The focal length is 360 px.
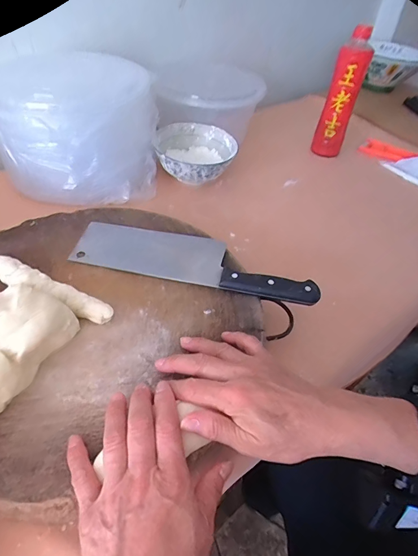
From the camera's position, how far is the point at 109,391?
0.315m

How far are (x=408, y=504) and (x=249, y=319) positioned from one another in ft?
0.663

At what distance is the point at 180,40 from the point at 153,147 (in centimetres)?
32.4

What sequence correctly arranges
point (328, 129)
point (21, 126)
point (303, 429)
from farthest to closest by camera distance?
point (328, 129)
point (21, 126)
point (303, 429)

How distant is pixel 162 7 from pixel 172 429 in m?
0.808

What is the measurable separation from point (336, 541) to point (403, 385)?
0.844 metres

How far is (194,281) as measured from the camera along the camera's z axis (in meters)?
0.412

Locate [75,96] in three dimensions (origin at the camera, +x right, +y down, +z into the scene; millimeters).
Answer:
(-194, -264, 518)

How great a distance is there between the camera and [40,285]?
35.5 cm

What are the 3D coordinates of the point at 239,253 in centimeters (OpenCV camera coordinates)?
(4.5, -3.6, 52.6)

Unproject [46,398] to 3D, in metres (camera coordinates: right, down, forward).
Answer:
(-0.139, 0.103, 0.306)

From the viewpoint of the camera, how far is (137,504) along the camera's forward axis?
0.225 meters

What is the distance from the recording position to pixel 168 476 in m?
0.238

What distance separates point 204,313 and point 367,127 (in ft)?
2.326

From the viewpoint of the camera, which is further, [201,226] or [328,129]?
[328,129]

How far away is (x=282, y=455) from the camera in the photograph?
266 mm

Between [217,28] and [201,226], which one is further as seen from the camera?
[217,28]

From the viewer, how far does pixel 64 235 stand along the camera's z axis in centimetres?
45.2

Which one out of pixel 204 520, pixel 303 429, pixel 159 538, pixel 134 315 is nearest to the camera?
pixel 159 538

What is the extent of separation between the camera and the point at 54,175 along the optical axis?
0.516m

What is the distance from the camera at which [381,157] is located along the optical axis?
79.7 cm

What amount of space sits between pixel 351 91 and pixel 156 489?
28.94 inches

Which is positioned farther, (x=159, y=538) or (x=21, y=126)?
(x=21, y=126)
